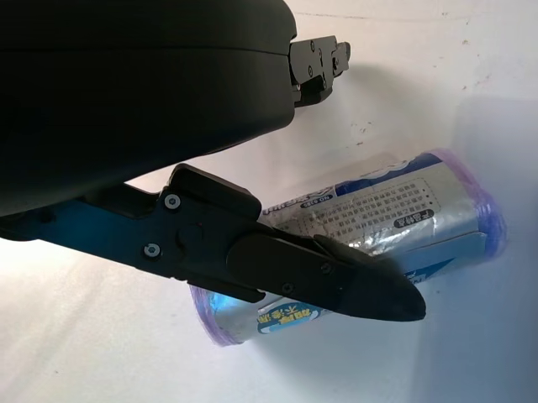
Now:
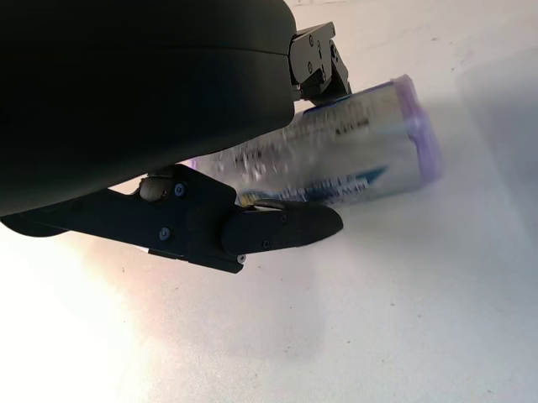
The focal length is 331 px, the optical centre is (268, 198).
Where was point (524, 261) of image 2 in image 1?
[436, 338]
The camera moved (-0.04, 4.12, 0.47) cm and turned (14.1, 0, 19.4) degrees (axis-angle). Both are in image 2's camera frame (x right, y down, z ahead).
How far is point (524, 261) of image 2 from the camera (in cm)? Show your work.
Same point in image 1: (436, 338)
Lens distortion: small
Corrected for the turn = (436, 338) rotated by (-14.1, 0, -19.4) degrees = (513, 369)
Shift in y = 369 - 261 = 108 px
Pixels from centre = 369 - 198 = 171 px
Depth = (focal length * move down - pixels from centre * move ahead) / shift = (331 * 4.12 - 171 * 0.47) / 108 = (1363.72 - 80.37) / 108 = 1283.35 / 108 = 11.9 cm
